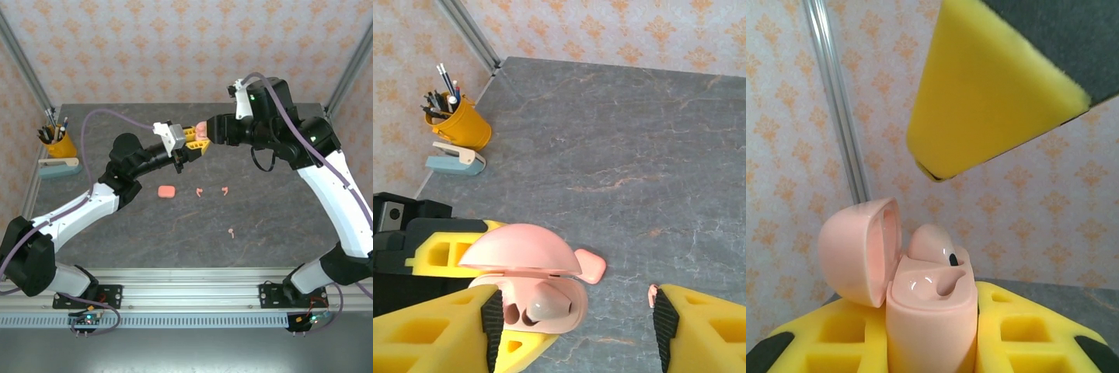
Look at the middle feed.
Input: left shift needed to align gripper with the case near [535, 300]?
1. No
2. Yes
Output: 2.
